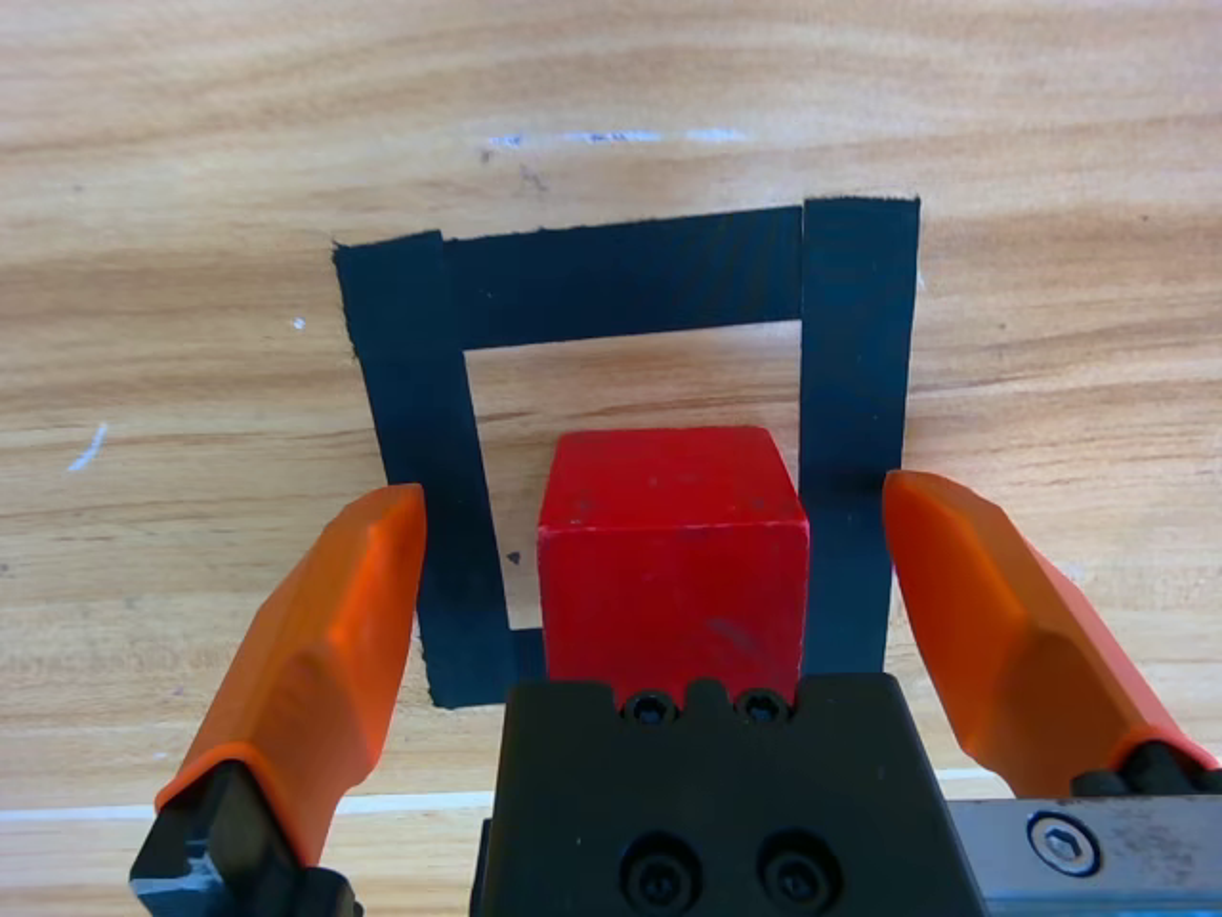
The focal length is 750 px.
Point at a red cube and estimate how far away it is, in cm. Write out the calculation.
Position in the image: (673, 530)
Edges: (539, 565), (806, 565)
Span in the image = 806 - 539 = 267 px
Physical span ≈ 3.8 cm
Distance from the camera = focal length * physical span / span in the image = 750 * 3.8 / 267 = 10.7 cm
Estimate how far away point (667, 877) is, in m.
0.063
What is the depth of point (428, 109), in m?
0.124
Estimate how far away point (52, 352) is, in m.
0.142
